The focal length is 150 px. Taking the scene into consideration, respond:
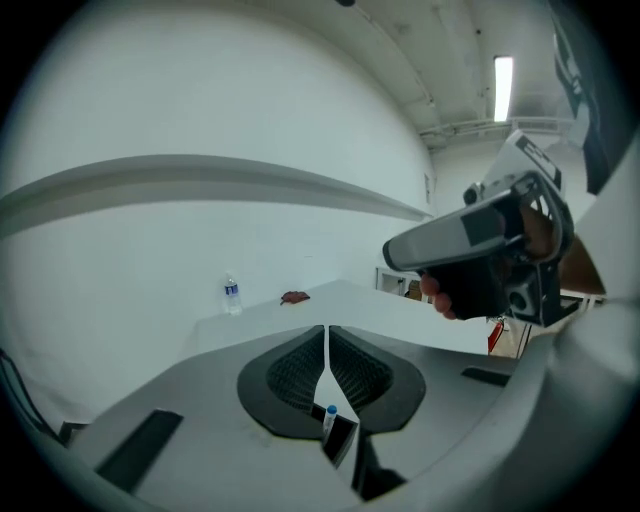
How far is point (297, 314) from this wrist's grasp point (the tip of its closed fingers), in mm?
617

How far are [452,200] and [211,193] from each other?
3.708m

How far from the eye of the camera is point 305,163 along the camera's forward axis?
686mm

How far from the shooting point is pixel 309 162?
0.700 metres

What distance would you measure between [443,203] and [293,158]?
331.8 cm

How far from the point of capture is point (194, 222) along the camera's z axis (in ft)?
1.715

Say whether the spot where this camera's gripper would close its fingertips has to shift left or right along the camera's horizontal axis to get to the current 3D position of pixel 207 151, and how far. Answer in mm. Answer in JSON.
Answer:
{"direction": "left", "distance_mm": 423}

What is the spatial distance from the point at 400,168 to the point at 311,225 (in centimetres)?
130.0

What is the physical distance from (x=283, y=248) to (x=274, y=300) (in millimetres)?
297

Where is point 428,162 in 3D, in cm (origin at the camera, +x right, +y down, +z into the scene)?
(209.7, -180.6, 232.0)

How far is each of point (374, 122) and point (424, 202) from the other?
1580 mm

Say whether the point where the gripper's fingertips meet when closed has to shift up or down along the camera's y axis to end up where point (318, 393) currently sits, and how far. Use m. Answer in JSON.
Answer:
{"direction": "down", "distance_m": 0.290}

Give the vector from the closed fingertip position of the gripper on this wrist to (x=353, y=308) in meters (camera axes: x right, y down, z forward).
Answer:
(0.149, 0.212, 0.597)

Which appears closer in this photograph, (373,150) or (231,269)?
(231,269)

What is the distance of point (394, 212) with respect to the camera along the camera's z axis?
1.642 meters

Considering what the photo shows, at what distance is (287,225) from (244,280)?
36.9 centimetres

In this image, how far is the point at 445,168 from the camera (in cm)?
233.4

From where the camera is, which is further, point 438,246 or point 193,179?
point 193,179

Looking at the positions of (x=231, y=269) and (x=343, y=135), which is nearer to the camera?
(x=231, y=269)

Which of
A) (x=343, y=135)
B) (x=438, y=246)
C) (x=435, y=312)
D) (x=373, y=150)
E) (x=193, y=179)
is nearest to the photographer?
(x=438, y=246)

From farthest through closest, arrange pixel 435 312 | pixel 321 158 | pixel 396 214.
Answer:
1. pixel 396 214
2. pixel 321 158
3. pixel 435 312

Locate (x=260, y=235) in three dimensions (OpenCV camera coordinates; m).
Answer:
(-0.307, -0.096, 0.727)

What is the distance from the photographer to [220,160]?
47.3 cm

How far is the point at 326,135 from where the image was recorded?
74.9cm

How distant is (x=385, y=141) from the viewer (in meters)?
1.186

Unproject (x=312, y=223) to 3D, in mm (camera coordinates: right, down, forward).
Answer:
(-55, -192, 920)

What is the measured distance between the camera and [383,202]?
1.445 meters
